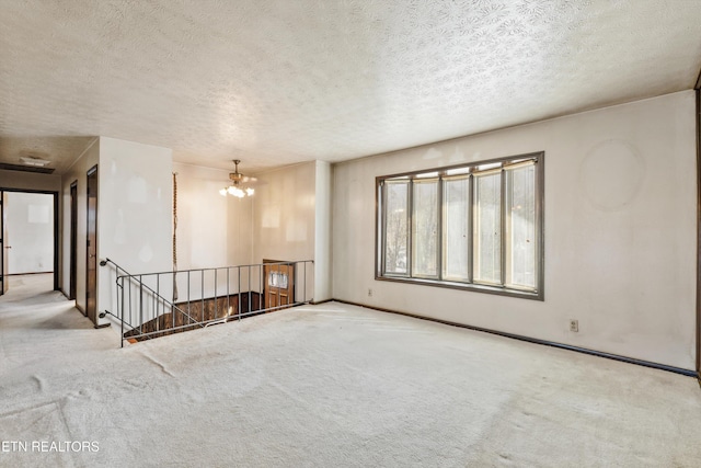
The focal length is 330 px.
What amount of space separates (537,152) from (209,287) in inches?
238

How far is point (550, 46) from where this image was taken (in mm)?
2275

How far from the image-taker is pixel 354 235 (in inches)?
230

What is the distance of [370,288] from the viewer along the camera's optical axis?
5.60 meters

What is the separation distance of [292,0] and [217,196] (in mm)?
5432

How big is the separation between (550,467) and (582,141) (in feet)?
10.4

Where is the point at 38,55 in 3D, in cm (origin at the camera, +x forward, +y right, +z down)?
(235, -222, -127)

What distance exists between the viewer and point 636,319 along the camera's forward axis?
3201mm

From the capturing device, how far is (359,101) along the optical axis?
323 centimetres

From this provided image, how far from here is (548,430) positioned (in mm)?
2172

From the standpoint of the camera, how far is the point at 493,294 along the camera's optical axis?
4.20 m

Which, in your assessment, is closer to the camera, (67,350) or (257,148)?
(67,350)

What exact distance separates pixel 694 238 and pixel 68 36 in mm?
5153

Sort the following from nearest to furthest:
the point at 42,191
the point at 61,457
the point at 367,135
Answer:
the point at 61,457, the point at 367,135, the point at 42,191

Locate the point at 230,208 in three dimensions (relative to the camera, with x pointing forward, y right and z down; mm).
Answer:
(6918, -2523, -530)

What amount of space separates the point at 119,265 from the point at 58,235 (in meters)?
3.91

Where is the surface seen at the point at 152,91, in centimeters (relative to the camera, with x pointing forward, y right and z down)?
(298, -179, -129)

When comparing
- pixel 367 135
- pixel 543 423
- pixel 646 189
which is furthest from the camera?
pixel 367 135

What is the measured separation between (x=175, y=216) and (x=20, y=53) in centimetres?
398

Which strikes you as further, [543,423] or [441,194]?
[441,194]

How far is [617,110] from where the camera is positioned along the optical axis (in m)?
3.32

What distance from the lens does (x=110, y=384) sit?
9.11ft
